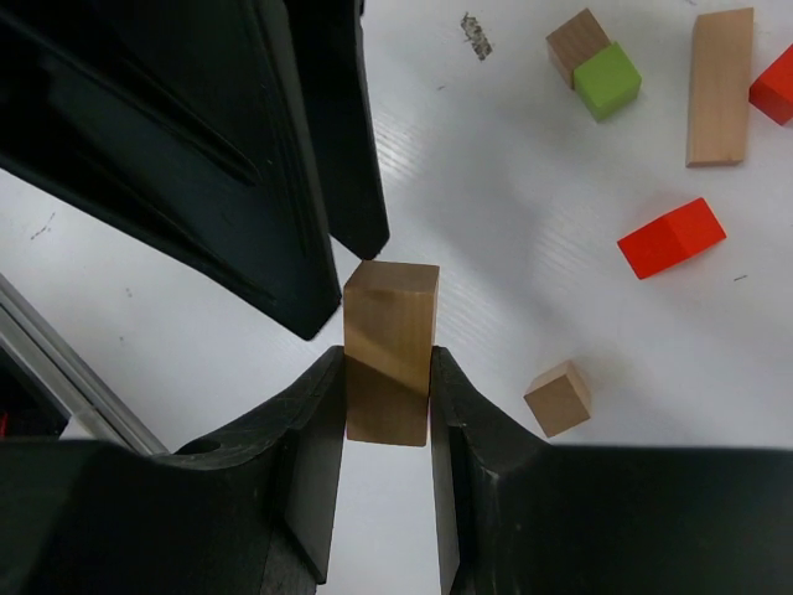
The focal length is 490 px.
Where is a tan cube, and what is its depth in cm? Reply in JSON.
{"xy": [389, 296], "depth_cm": 12.9}
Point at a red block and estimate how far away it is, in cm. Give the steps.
Location: (682, 234)
Edge pixels: (660, 217), (683, 261)
Apparent span = √((683 − 660)² + (261 − 217)²) = 50 px
Actual span ≈ 2.5 cm
Depth = focal length × actual span ÷ apparent span = 490 × 2.5 ÷ 50 = 24.5 cm
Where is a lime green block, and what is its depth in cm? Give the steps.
Location: (607, 79)
Edge pixels: (592, 58), (623, 106)
Apparent span = √((623 − 592)² + (106 − 58)²) = 57 px
Actual span ≈ 3.1 cm
Depth = focal length × actual span ÷ apparent span = 490 × 3.1 ÷ 57 = 26.6 cm
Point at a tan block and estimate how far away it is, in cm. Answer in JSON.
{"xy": [579, 40], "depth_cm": 25.5}
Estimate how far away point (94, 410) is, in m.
0.423
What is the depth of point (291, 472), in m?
0.075
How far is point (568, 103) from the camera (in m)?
0.281
